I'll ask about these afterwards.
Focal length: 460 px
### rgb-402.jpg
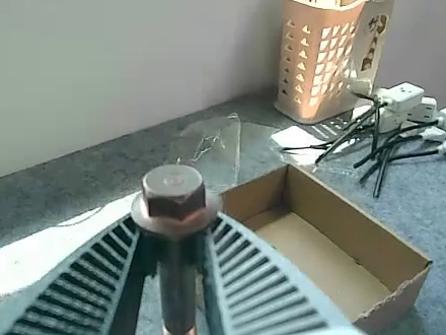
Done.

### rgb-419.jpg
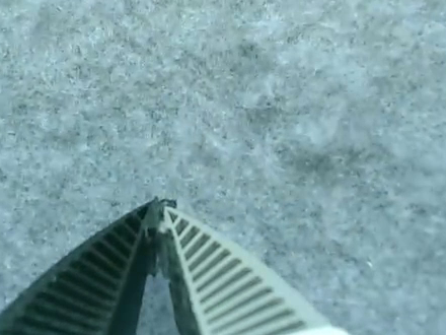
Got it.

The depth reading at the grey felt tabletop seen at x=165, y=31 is 5.7 inches.
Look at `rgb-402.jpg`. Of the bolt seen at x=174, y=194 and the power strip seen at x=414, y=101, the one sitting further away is the power strip.
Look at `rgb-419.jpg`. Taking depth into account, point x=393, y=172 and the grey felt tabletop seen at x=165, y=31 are 3.2 inches apart.
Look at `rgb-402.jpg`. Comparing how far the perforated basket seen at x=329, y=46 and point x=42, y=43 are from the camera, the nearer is point x=42, y=43.
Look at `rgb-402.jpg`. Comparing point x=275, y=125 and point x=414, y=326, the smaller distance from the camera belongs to point x=414, y=326.
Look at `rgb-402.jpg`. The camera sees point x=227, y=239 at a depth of 4.3 inches.
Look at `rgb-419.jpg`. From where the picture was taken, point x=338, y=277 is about 5.5 inches away.
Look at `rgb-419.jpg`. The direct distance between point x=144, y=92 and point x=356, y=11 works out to 2.8 inches.
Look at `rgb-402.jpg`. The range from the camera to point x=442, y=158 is 22.9 inches.
